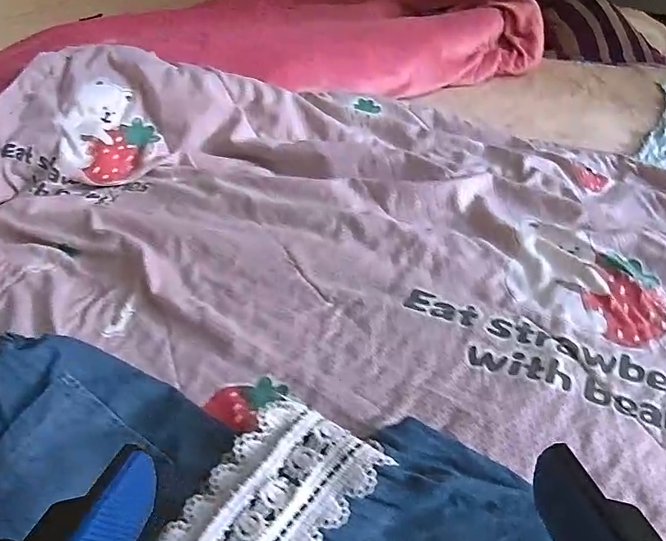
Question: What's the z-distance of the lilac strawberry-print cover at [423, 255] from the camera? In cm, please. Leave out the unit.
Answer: 40.4

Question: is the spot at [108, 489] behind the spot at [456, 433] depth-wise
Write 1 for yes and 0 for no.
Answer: 0

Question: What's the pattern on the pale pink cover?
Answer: It has white bears, red strawberries and dark lettering printed on it.

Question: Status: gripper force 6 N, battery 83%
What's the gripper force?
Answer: 6 N

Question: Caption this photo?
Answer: A denim item with white lace trim lies on a rumpled pink printed cover, between the gripper's fingers.

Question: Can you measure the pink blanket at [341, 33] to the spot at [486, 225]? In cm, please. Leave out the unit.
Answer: 54.2

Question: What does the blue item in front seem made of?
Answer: It seems to be made of denim.

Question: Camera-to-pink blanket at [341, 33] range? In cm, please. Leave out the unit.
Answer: 81.2

